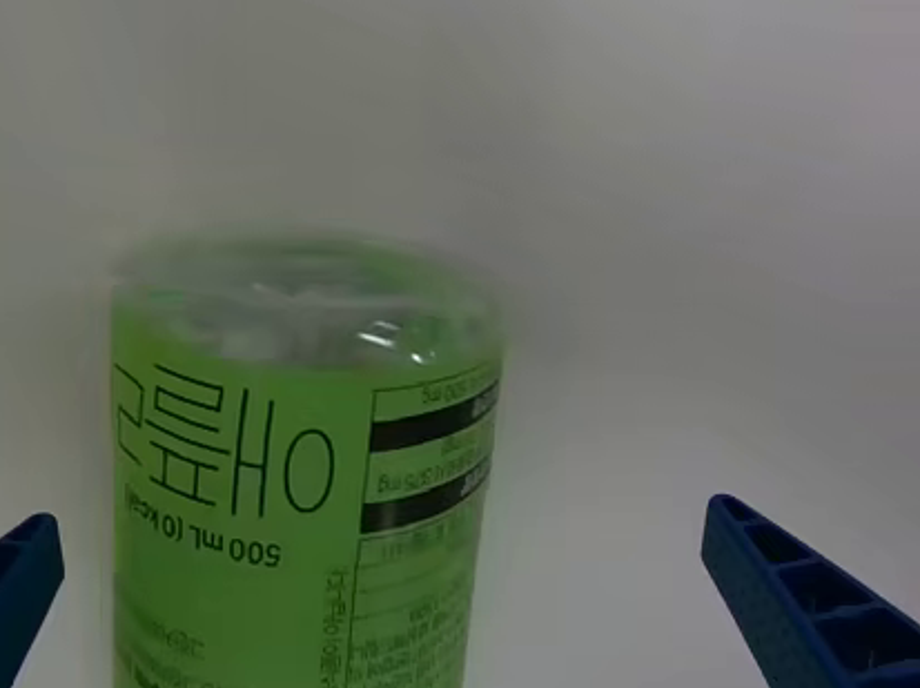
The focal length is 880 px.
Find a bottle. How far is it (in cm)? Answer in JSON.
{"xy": [299, 482], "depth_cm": 11.7}
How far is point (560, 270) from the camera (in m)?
0.17
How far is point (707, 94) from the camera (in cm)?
16.2
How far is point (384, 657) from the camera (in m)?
0.13
